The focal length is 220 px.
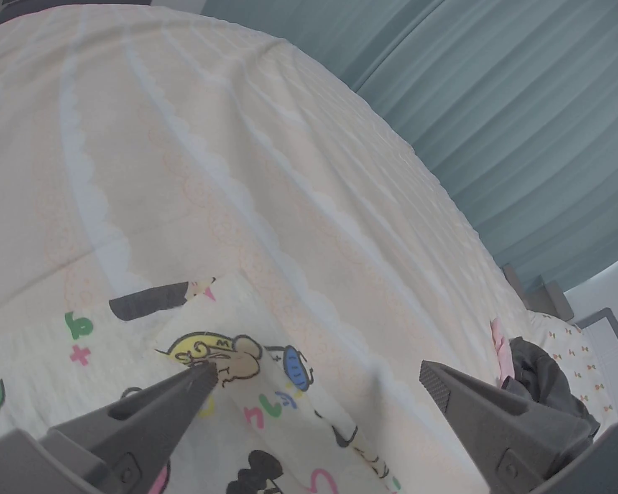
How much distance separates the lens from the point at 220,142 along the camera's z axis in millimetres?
154

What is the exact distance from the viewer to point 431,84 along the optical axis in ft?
2.657

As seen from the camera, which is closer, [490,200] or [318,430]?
[318,430]

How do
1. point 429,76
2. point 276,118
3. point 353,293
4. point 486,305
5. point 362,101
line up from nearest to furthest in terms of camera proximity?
1. point 353,293
2. point 276,118
3. point 486,305
4. point 362,101
5. point 429,76

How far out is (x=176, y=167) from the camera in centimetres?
12.0

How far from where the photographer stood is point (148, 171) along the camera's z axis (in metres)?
0.108

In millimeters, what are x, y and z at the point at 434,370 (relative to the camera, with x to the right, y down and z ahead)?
(52, 51, 73)

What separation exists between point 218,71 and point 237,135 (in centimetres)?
15.1

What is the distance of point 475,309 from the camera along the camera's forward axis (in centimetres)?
28.7

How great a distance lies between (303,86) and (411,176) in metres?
0.312

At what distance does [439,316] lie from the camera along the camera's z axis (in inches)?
8.06

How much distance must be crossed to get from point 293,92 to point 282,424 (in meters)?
0.419

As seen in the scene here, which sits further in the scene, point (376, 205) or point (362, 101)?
point (362, 101)

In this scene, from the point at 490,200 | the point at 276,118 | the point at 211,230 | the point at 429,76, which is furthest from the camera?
the point at 490,200

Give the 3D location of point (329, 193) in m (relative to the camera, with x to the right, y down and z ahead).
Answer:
(0.019, -0.050, 0.200)

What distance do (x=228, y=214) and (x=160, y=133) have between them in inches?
3.31

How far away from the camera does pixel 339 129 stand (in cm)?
34.2

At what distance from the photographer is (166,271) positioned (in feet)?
0.288

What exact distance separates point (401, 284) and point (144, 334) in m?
0.194

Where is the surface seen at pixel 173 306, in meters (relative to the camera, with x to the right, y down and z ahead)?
(-0.058, 0.024, 0.081)

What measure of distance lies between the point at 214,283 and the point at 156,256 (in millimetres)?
31

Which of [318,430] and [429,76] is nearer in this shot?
[318,430]

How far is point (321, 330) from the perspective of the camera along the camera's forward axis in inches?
4.61
